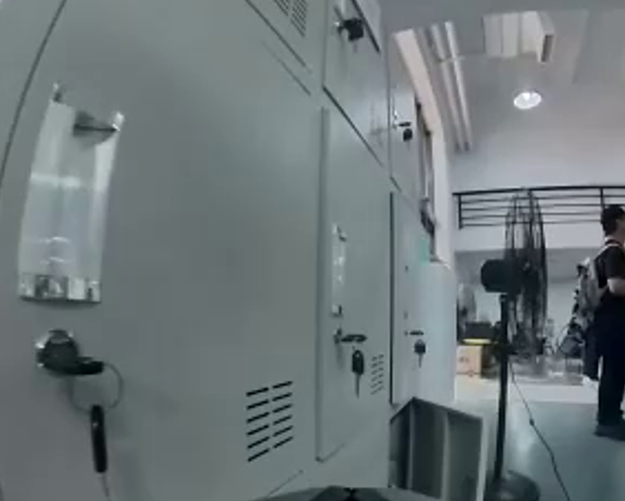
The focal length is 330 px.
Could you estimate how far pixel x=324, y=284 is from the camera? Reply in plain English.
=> Looking through the camera, pixel x=324, y=284 is about 374 mm away.
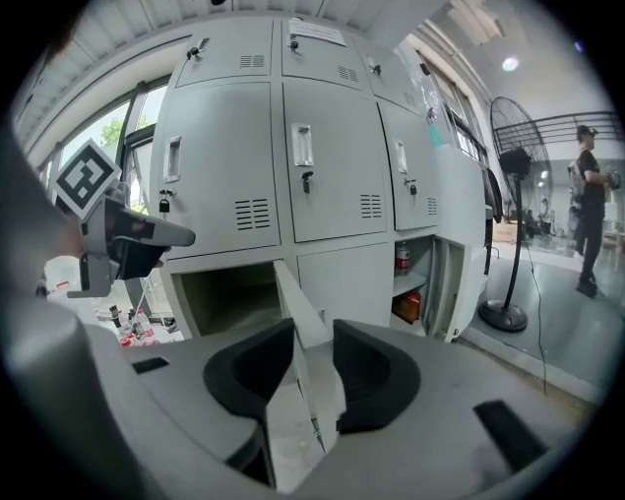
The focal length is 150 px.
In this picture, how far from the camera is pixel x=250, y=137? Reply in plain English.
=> Pixel x=250, y=137 appears at a camera distance of 260 mm.
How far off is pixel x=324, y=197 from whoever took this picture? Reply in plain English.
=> The z-distance from the camera to pixel x=324, y=197 is 324 mm.
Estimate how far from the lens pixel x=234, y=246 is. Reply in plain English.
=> The range from the camera to pixel x=234, y=246 is 290 mm.
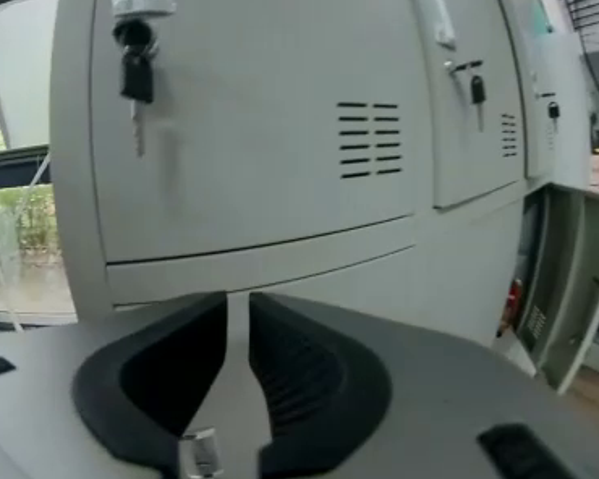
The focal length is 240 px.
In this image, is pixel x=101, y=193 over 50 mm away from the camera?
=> yes
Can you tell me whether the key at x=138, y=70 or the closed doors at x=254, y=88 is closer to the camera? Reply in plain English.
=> Depth-wise, of the key at x=138, y=70 and the closed doors at x=254, y=88, the nearer is the key.
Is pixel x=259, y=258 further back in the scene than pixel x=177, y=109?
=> yes
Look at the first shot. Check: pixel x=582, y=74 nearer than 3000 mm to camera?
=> no
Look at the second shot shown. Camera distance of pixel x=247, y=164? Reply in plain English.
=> The camera depth at pixel x=247, y=164 is 270 mm.
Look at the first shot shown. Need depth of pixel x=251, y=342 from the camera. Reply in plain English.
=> In camera coordinates, pixel x=251, y=342 has a depth of 264 mm.
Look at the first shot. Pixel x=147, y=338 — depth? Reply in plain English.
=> The camera is separated from pixel x=147, y=338 by 183 mm.
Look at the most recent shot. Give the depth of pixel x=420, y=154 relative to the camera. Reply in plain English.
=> Seen from the camera, pixel x=420, y=154 lies at a depth of 222 mm.
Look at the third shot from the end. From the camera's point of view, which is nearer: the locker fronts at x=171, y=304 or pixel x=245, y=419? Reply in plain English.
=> Checking the locker fronts at x=171, y=304 against pixel x=245, y=419, the one with less depth is the locker fronts at x=171, y=304.
